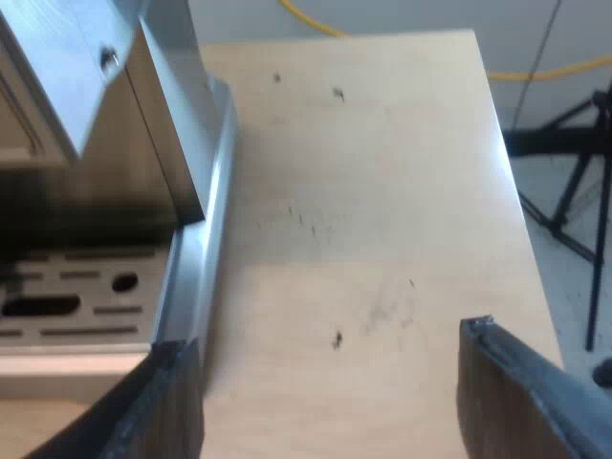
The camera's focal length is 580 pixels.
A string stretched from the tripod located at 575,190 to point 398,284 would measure 90.2 cm.
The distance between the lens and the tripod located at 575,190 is 122.5 cm.
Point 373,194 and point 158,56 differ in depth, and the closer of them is point 158,56.
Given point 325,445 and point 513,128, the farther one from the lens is point 513,128.
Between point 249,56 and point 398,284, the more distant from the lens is point 249,56.
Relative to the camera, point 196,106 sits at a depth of 44.3 cm.
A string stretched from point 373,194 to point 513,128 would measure 79.1 cm.
